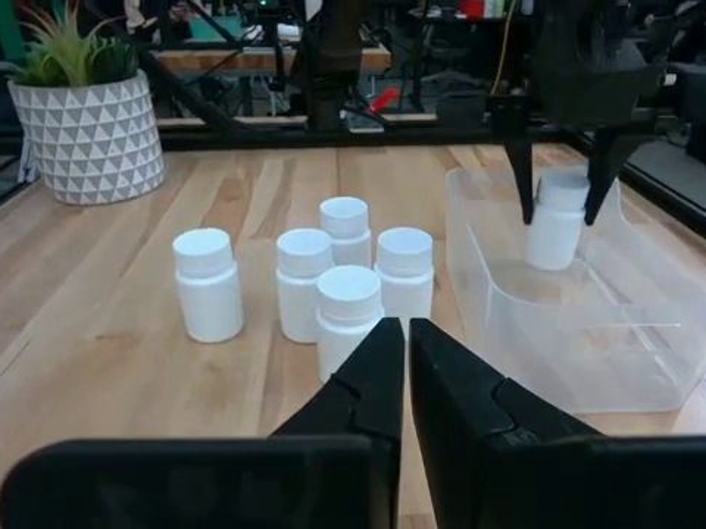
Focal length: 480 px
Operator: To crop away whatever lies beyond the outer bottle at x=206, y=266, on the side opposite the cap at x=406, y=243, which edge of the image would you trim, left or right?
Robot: Left
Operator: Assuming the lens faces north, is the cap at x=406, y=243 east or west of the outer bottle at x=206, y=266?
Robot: East
